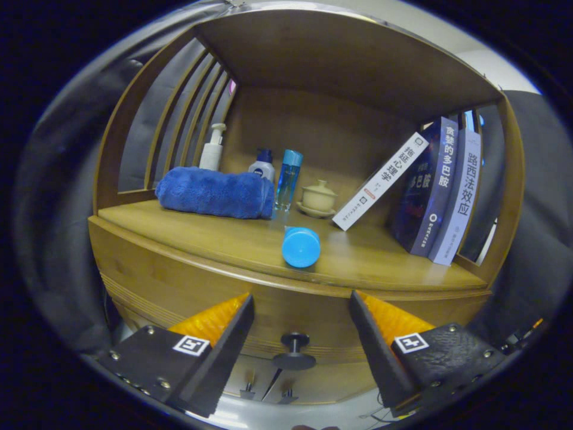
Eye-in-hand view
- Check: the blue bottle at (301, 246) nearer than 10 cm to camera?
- no
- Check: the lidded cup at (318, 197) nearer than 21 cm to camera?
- no
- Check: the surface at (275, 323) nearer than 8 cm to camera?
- no
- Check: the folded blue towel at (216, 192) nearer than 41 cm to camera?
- yes
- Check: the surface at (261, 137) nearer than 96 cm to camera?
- yes
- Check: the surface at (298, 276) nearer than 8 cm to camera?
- no
